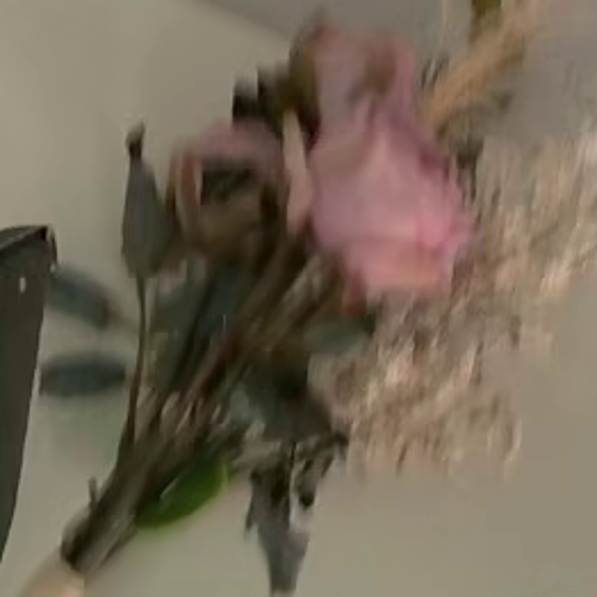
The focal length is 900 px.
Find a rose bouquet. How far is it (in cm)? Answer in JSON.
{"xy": [345, 254], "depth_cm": 21.3}
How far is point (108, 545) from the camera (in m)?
0.23
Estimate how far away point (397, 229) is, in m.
0.21
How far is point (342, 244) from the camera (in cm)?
21.3
